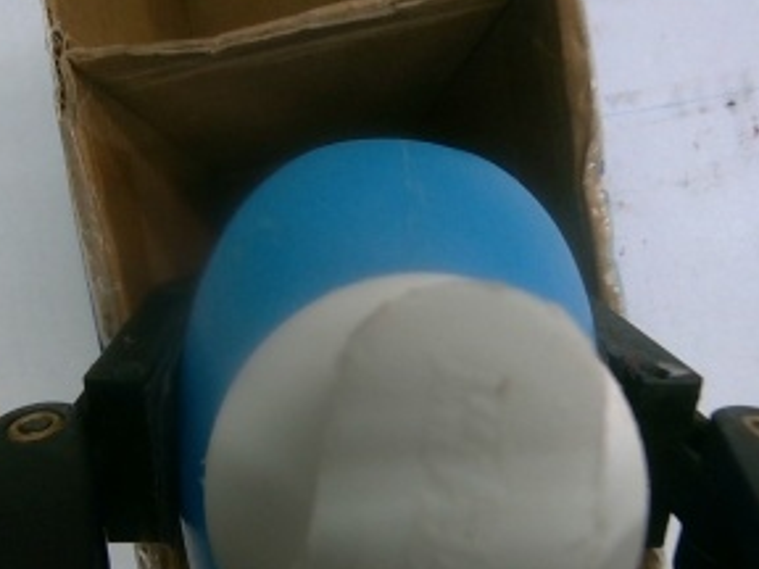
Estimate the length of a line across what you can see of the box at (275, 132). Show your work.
Actual size ≈ 10.0 cm
Opposite edges: (67, 149), (595, 108)
Apparent size = sqrt((595 - 67)^2 + (149 - 108)^2) = 530 px
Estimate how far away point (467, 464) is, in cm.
5.6
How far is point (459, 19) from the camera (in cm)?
12.7
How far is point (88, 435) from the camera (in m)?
0.071
